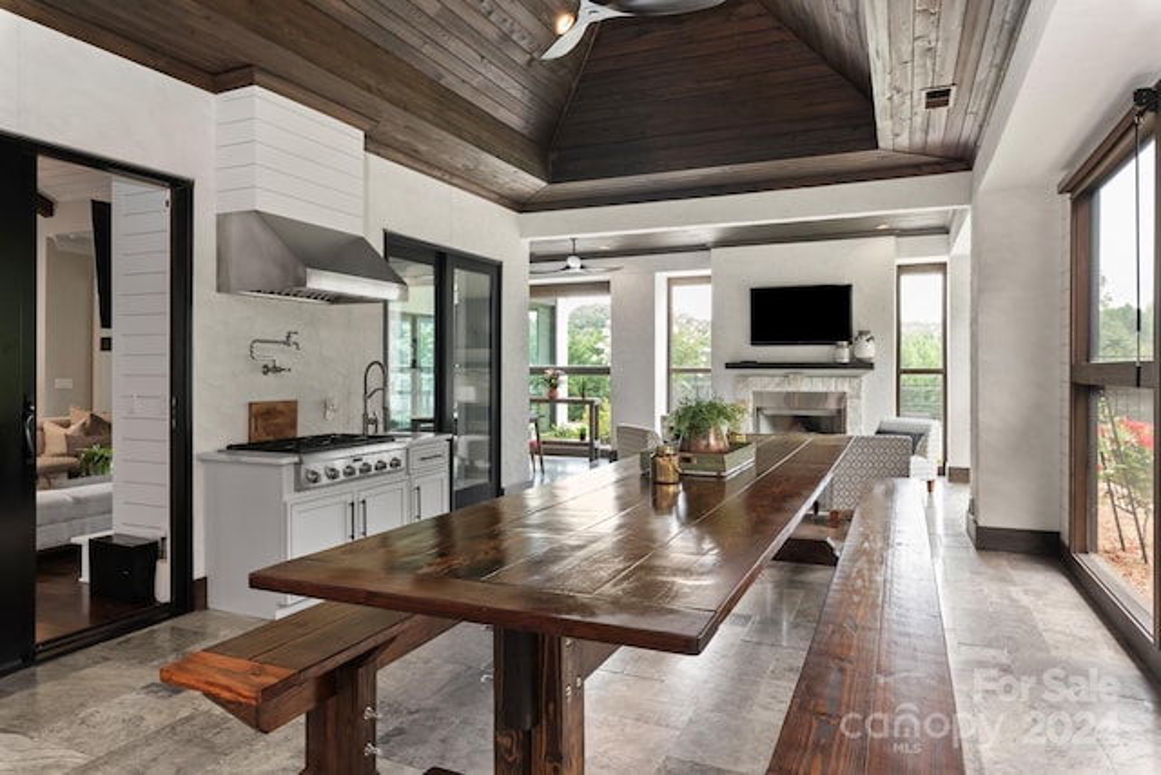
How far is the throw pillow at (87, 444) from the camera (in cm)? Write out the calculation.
Edges: (67, 446), (111, 445)
Actual size ≈ 40.0 cm
Apparent size = √((111 - 67)² + (446 - 445)²) = 44 px
Focal length ≈ 730 px
Distance = focal length · actual size / apparent size = 730 · 40.0 / 44 = 663.6 cm
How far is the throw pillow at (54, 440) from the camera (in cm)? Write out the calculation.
Edges: (53, 421), (53, 456)
Actual size ≈ 32.2 cm
Apparent size = 456 - 421 = 35 px
Distance = focal length · actual size / apparent size = 730 · 32.2 / 35 = 671.6 cm
